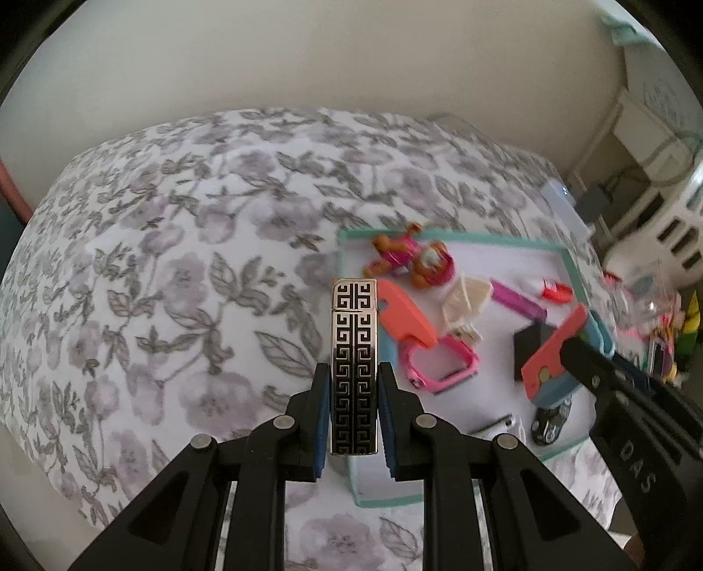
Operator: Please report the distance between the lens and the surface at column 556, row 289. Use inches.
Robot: The camera sees the surface at column 556, row 289 at a depth of 9.6 inches.
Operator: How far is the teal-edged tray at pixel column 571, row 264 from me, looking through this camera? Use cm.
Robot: Along the camera's viewing axis, the teal-edged tray at pixel column 571, row 264 is 25.6 centimetres out.
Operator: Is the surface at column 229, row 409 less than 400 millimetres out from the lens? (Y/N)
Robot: Y.
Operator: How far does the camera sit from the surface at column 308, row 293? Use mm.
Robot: The depth of the surface at column 308, row 293 is 247 millimetres.
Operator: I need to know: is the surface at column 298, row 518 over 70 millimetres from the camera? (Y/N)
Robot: Y.
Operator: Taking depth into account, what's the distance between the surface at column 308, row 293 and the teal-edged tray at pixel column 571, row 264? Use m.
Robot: The surface at column 308, row 293 and the teal-edged tray at pixel column 571, row 264 sit about 0.324 metres from each other.
